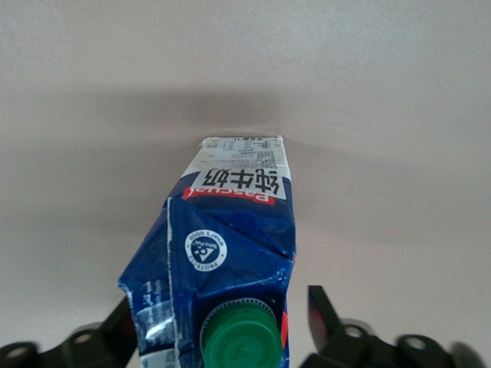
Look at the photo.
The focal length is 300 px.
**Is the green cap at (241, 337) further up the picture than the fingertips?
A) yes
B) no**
B) no

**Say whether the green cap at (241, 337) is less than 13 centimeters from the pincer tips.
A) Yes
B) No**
A) Yes

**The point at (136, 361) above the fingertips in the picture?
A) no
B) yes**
A) no

